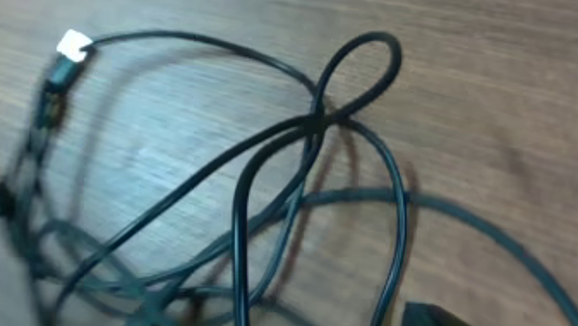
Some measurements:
If I'm looking through this camera, how far away is pixel <508, 18>, in inches? Number only.
9.1
how far pixel <132, 19> from pixel <395, 127>
Report lengths in inches. Number only.
5.9
depth from camera for pixel <378, 208>
Report lengths in inches. Number only.
8.8
What's the camera depth reading for pixel <366, 54>, in inches? Number only.
9.6
